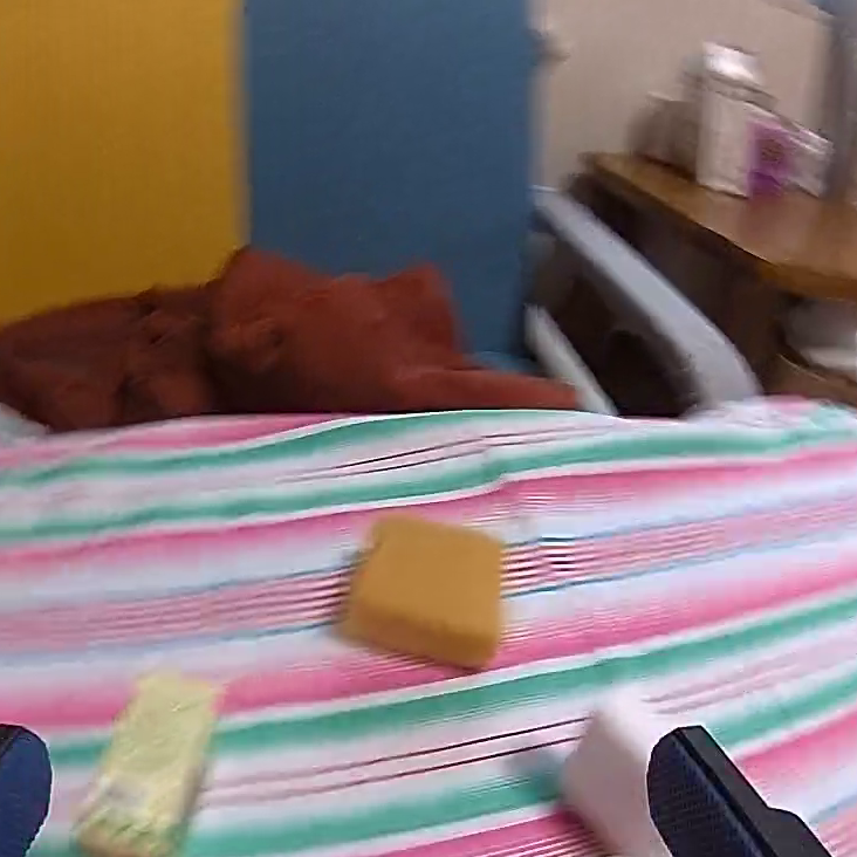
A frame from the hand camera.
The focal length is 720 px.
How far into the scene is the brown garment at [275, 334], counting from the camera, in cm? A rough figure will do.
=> 47 cm
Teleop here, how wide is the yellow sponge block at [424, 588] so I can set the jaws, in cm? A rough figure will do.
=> 6 cm
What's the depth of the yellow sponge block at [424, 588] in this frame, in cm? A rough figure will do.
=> 29 cm
